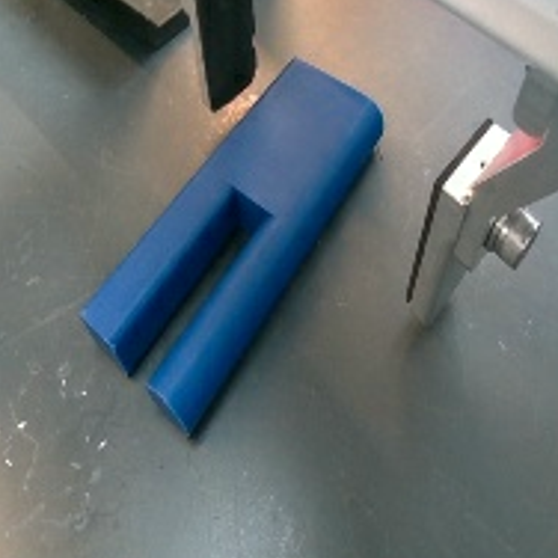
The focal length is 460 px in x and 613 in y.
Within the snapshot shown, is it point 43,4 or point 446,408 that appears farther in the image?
point 43,4

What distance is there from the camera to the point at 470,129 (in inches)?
6.56

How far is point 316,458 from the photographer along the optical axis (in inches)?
4.73

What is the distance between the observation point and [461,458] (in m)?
0.117

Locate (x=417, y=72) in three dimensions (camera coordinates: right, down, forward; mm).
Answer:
(56, -62, 182)

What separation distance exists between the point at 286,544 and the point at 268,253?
57mm

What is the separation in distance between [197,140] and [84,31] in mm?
81

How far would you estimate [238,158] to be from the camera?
5.77 inches

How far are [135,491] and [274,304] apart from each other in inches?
2.12

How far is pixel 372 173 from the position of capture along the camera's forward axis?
0.161 metres

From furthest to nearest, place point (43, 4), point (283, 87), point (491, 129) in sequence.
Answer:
point (43, 4) > point (283, 87) > point (491, 129)

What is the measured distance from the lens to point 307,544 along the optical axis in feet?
0.366

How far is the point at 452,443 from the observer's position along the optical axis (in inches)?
4.68

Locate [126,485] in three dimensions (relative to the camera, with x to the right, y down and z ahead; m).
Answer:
(-0.039, 0.040, 0.121)

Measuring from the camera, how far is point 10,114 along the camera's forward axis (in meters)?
0.187

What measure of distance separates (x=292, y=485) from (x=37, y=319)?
0.087 meters

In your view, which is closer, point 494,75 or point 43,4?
point 494,75

